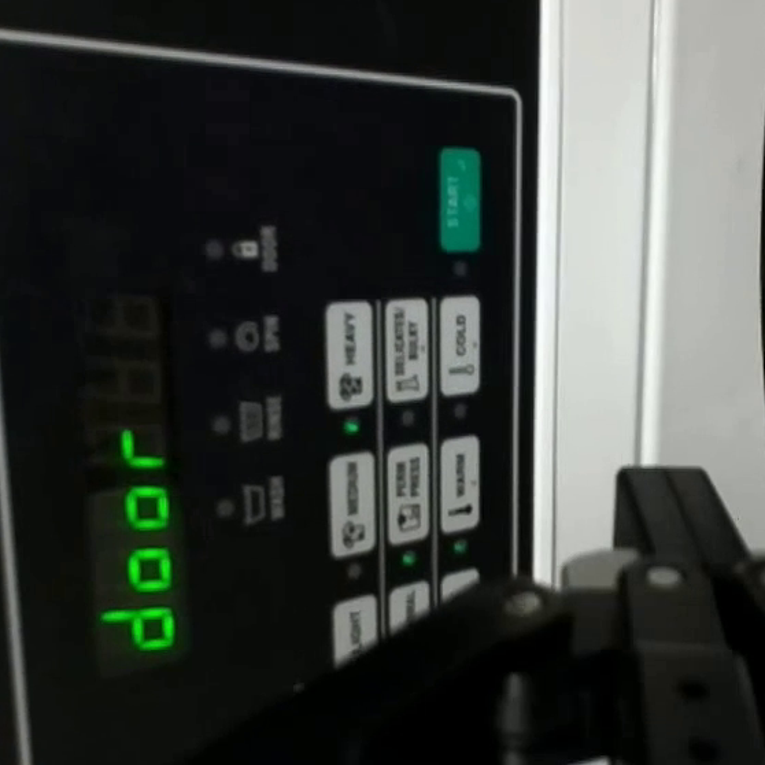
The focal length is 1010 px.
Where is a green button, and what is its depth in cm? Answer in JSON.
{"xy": [459, 161], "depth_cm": 23.2}
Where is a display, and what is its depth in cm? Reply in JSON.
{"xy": [136, 561], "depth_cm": 19.9}
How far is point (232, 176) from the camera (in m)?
0.20
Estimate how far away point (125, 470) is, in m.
0.20
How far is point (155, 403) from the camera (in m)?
0.20
